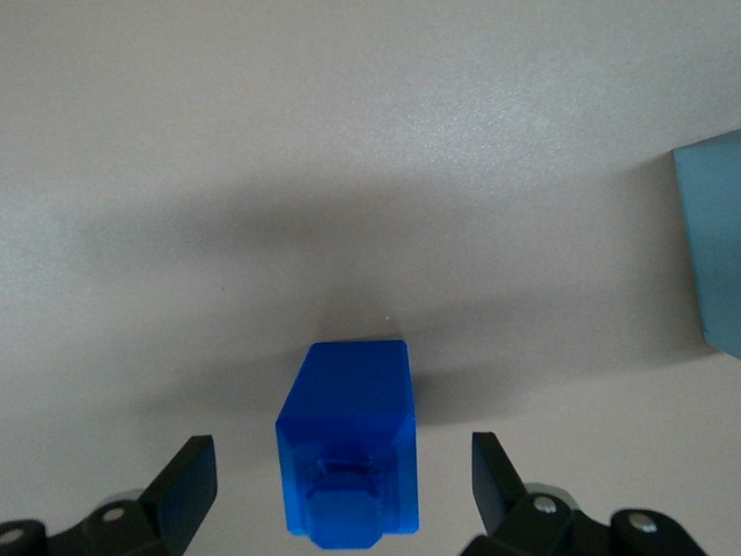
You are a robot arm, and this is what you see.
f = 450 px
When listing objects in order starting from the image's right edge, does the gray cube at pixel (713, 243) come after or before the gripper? before
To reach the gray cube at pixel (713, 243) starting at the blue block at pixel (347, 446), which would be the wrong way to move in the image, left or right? left
